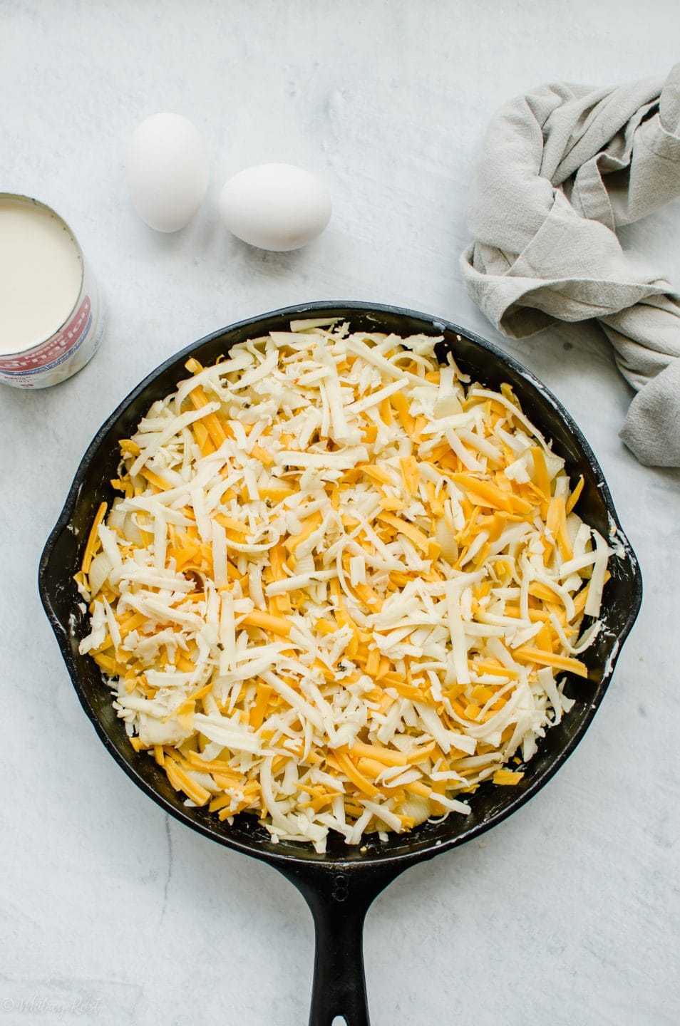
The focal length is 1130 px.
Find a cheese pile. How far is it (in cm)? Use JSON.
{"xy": [339, 583], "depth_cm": 51.8}
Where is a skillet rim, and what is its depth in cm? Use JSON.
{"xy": [309, 858], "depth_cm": 51.3}
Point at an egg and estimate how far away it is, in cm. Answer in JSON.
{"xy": [167, 170], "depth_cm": 55.2}
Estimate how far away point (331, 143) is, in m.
0.59
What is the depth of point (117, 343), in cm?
58.4
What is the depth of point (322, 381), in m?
0.53
